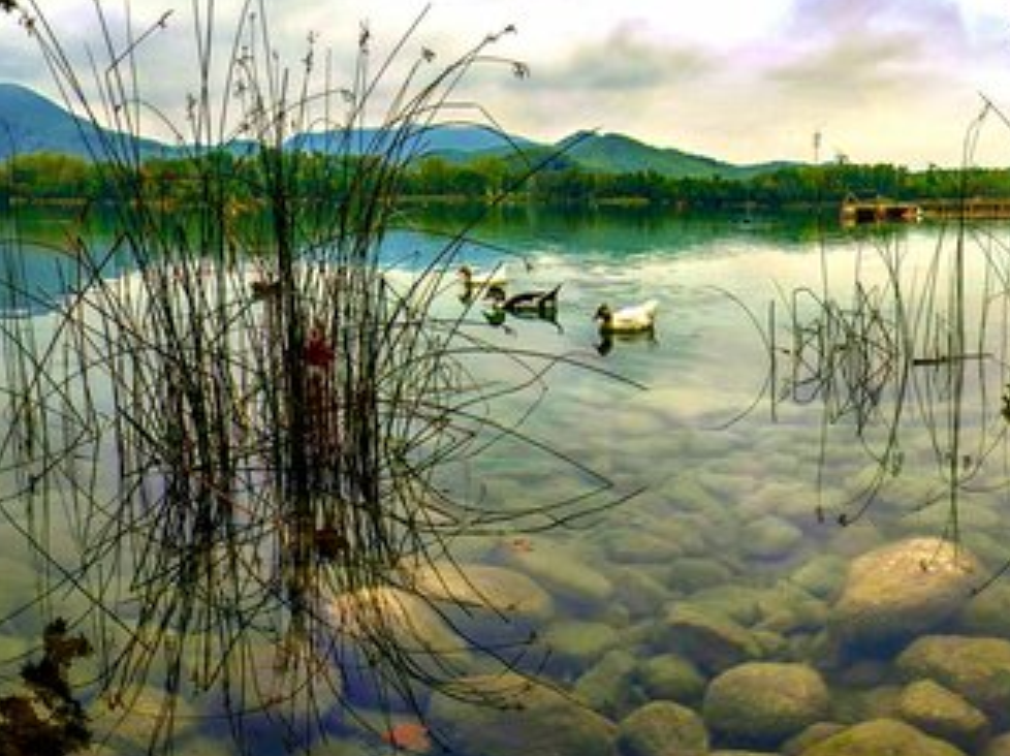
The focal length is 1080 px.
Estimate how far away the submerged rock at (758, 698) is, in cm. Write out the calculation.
Opposite edges: (701, 703), (829, 703)
True size ≈ 36.4 cm
Size in pixels = 829 - 701 = 128 px
Depth = focal length × true size / size in pixels = 1080 × 36.4 / 128 = 307.1 cm
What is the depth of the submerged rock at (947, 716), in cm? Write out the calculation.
Opposite edges: (899, 690), (987, 733)
True size ≈ 27.0 cm
Size in pixels = √((987 - 899)² + (733 - 690)²) = 98 px
Depth = focal length × true size / size in pixels = 1080 × 27.0 / 98 = 297.6 cm
